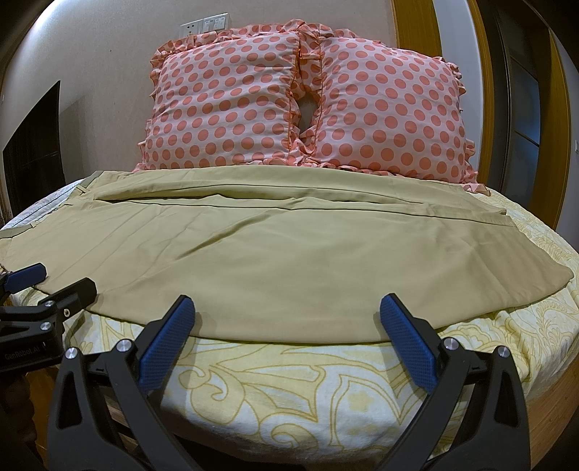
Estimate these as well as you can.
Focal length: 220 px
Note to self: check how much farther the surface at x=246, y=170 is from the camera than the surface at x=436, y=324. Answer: About 22.7 cm
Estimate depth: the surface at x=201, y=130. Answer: About 45.7 cm
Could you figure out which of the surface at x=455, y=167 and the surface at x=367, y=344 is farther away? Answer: The surface at x=455, y=167
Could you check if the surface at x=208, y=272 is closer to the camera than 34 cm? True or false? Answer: True
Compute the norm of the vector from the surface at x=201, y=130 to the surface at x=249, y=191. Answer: About 31.0 cm
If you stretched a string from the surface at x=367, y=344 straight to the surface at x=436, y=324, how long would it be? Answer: About 4.3 cm
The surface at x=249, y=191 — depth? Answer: About 27.6 cm
